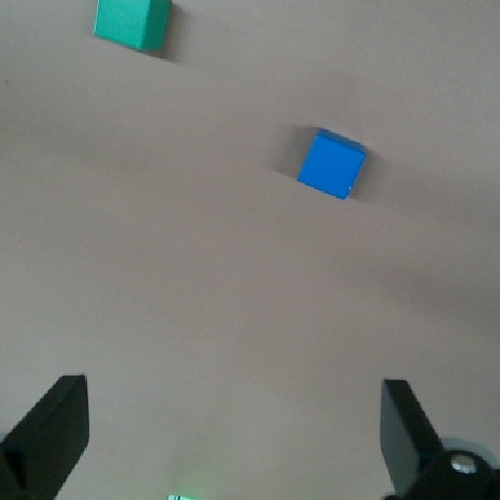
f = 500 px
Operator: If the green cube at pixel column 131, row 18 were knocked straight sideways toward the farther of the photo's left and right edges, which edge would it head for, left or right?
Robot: Right
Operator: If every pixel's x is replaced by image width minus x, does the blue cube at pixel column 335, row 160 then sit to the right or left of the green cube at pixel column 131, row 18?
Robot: Left
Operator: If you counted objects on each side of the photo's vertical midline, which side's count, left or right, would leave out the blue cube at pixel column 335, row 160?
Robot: Left
